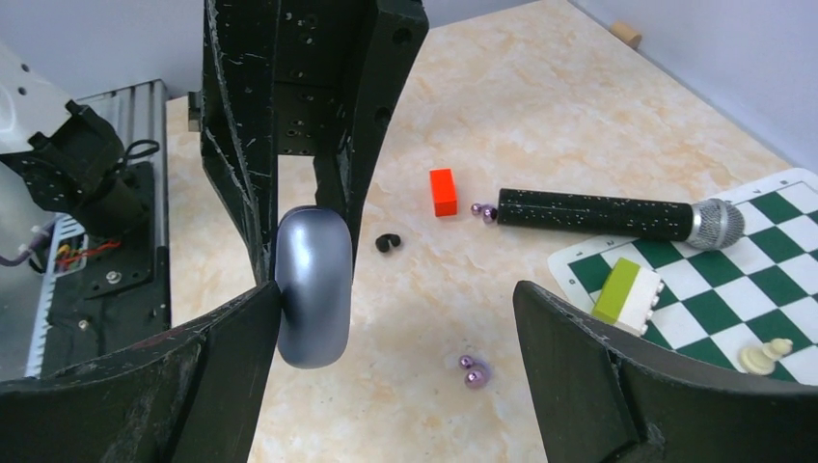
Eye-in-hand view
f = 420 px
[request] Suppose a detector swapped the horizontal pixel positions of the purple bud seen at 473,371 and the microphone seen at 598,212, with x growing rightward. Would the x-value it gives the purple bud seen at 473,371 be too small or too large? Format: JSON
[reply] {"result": "too large"}
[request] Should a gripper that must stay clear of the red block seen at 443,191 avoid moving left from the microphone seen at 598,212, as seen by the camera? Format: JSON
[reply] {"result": "yes"}
